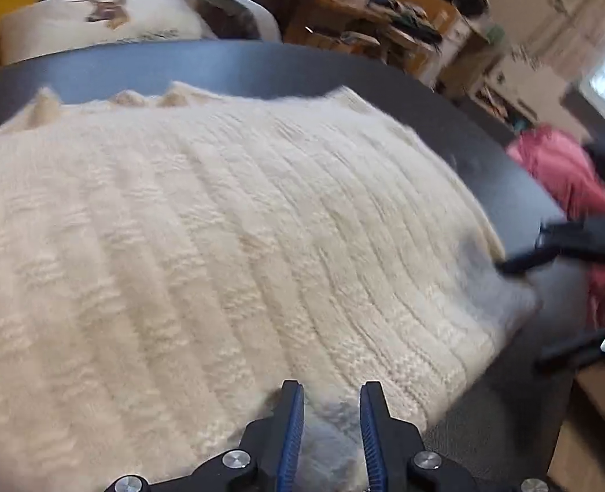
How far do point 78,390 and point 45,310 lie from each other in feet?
0.094

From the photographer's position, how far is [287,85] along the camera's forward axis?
1.299 feet

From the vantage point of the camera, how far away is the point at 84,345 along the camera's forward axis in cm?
9.9

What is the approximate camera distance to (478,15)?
2002 millimetres

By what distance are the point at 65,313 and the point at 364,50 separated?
1.682m

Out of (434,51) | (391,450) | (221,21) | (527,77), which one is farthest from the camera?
(527,77)

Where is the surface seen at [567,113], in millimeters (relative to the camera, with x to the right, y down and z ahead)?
(2087, -1172, 2167)

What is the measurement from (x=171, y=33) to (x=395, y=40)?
1261 mm

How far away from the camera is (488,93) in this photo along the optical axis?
2.437 m

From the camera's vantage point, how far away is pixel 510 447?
0.175 m

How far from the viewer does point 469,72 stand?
8.186 feet

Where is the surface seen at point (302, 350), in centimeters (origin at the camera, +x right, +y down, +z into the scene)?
(0.0, 4.2, 14.0)

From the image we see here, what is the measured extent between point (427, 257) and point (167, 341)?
0.494 feet

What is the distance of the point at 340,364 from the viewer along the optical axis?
0.144 m

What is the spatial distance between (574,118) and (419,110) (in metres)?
2.707

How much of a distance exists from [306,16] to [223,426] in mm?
1411

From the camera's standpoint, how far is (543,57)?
214.6 cm

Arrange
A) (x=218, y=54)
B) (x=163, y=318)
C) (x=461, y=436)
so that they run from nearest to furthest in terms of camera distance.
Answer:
(x=163, y=318), (x=461, y=436), (x=218, y=54)

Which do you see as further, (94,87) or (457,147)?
(457,147)

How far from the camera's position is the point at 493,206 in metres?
0.393

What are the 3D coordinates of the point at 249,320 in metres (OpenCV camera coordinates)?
(-0.021, 0.028, 0.135)

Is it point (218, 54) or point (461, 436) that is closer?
point (461, 436)

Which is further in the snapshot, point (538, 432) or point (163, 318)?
point (538, 432)
